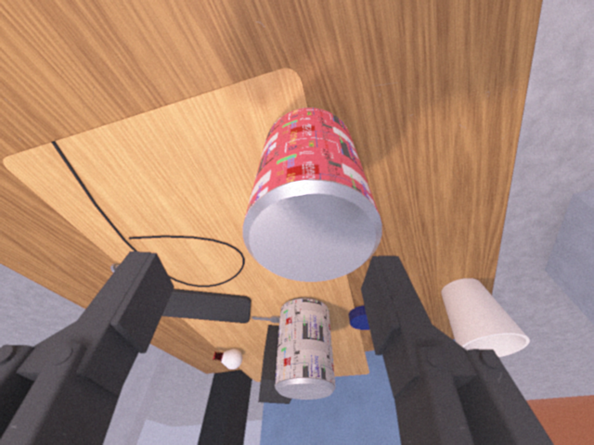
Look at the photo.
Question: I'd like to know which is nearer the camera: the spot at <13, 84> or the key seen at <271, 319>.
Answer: the spot at <13, 84>

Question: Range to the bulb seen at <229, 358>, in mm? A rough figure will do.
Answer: approximately 465 mm

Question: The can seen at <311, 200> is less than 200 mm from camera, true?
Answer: yes

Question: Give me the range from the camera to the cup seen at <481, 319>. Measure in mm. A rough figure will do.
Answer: approximately 285 mm

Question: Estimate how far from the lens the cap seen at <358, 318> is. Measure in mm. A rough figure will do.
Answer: approximately 373 mm

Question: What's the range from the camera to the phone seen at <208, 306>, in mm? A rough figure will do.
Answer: approximately 370 mm

